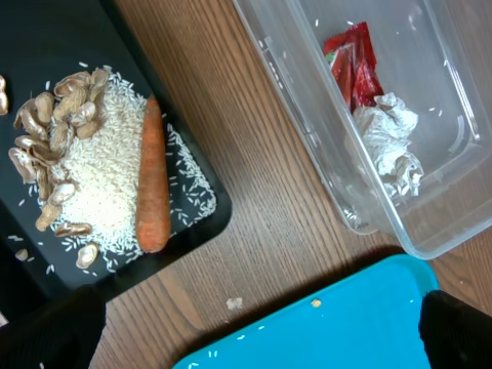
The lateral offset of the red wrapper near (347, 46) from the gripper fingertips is 2.9 inches to the right.
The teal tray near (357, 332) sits 12.0 inches from the gripper's fingertips.
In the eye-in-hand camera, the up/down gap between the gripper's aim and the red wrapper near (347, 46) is 2.1 inches up.
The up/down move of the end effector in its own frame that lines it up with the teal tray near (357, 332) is 8.9 inches down.
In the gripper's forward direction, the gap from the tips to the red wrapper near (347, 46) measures 9.6 inches.
